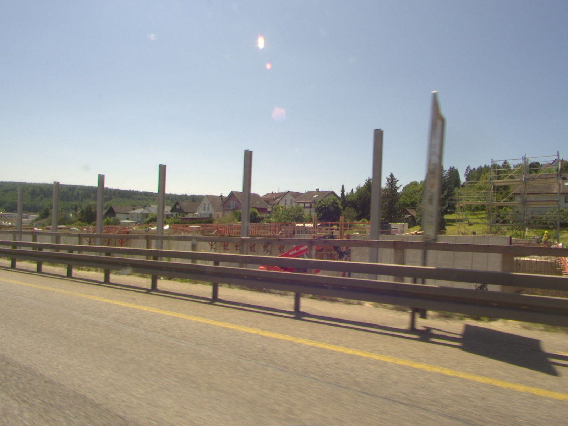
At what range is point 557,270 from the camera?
26578 mm

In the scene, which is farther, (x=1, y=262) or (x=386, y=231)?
(x=386, y=231)

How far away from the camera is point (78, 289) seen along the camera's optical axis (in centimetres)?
822

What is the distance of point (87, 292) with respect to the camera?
7926mm

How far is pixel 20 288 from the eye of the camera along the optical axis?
8.48m

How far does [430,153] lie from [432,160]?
18 cm

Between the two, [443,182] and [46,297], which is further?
[46,297]

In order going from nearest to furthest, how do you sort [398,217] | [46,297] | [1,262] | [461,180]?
1. [46,297]
2. [1,262]
3. [461,180]
4. [398,217]

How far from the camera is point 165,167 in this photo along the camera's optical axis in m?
15.9

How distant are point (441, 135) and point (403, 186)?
54.3 meters

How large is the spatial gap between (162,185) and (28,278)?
22.1ft

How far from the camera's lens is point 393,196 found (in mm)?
56646

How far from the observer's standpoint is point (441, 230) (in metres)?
5.66

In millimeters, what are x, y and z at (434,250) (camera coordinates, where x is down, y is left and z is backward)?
(668, -2835, -6403)

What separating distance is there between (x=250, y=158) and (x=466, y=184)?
103ft

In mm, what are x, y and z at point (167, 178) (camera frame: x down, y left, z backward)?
(-1486, 5192, -15940)

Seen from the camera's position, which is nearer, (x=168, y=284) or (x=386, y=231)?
(x=168, y=284)

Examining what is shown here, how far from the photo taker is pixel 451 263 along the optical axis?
89.7 ft

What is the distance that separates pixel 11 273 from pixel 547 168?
123 ft

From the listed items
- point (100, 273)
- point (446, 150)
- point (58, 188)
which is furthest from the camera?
point (58, 188)

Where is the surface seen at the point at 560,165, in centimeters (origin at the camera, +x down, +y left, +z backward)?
(-402, -2438, -2962)

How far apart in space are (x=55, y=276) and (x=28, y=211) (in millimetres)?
17620

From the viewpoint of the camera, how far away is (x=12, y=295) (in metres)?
7.69
